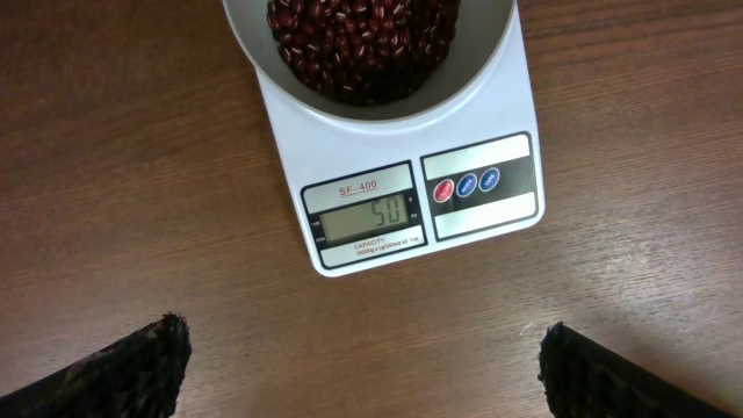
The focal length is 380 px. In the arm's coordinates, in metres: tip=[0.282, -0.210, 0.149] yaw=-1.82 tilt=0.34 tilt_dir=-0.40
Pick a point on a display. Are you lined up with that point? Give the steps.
Display: pixel (375, 216)
Going straight down, the gripper lands at: (358, 237)
Gap right in the picture ≈ 0.010 m
Gap up in the picture ≈ 0.013 m
Picture right, in the arm's axes = (cos(yaw), sin(yaw)) = (cos(-1.82), sin(-1.82)) = (-0.247, -0.969)
Picture up, in the arm's axes = (-sin(yaw), cos(yaw)) = (0.969, -0.247)
Move = gap right × picture right + gap up × picture up = 0.010 × (-0.247, -0.969) + 0.013 × (0.969, -0.247) = (0.010, -0.013) m
New position = tip + move = (0.282, -0.210) + (0.010, -0.013) = (0.292, -0.223) m
Length of the move = √(0.010² + (-0.013)²) = 0.016 m
Lined up (within 0.02 m)? 0.016 < 0.02, so yes
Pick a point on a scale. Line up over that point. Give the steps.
Scale: pixel (413, 173)
Going straight down, the gripper lands at: (358, 237)
Gap right in the picture ≈ 0.032 m
Gap up in the picture ≈ 0.039 m
Picture right, in the arm's axes = (cos(yaw), sin(yaw)) = (cos(-1.82), sin(-1.82)) = (-0.247, -0.969)
Picture up, in the arm's axes = (-sin(yaw), cos(yaw)) = (0.969, -0.247)
Move = gap right × picture right + gap up × picture up = 0.032 × (-0.247, -0.969) + 0.039 × (0.969, -0.247) = (0.030, -0.041) m
New position = tip + move = (0.282, -0.210) + (0.030, -0.041) = (0.312, -0.251) m
Length of the move = √(0.030² + (-0.041)²) = 0.051 m
Lined up to begin with (within 0.02 m)? 0.051 ≥ 0.02, so no
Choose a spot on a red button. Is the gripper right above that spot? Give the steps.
Red button: pixel (445, 187)
Going straight down, the gripper lands at: (358, 237)
Gap right in the picture ≈ 0.053 m
Gap up in the picture ≈ 0.031 m
Picture right, in the arm's axes = (cos(yaw), sin(yaw)) = (cos(-1.82), sin(-1.82)) = (-0.247, -0.969)
Picture up, in the arm's axes = (-sin(yaw), cos(yaw)) = (0.969, -0.247)
Move = gap right × picture right + gap up × picture up = 0.053 × (-0.247, -0.969) + 0.031 × (0.969, -0.247) = (0.017, -0.059) m
New position = tip + move = (0.282, -0.210) + (0.017, -0.059) = (0.299, -0.269) m
Length of the move = √(0.017² + (-0.059)²) = 0.061 m
Lined up (within 0.02 m)? 0.061 ≥ 0.02, so no
